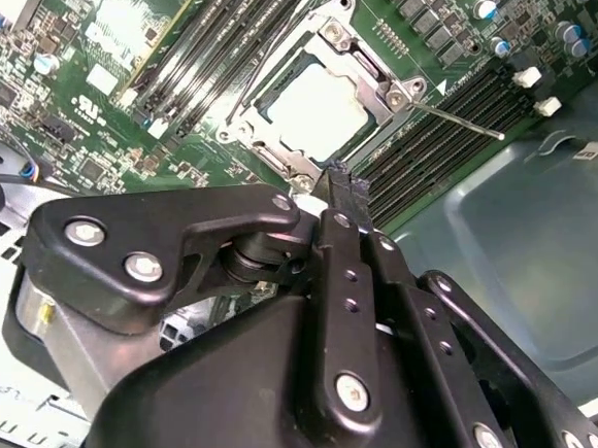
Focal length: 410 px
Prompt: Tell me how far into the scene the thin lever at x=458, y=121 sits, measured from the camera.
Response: 21.6 centimetres

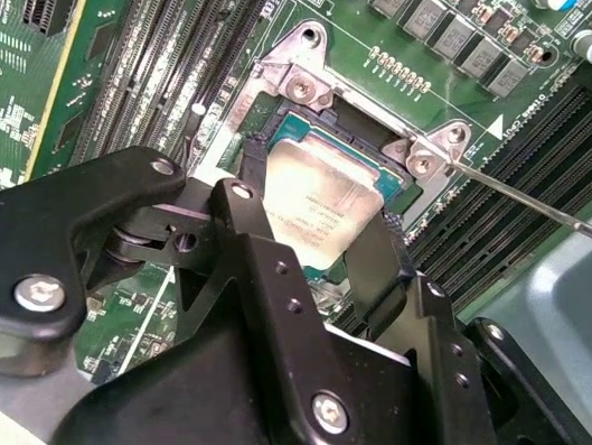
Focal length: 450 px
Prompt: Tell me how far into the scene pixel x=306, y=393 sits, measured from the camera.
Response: 6.2 centimetres

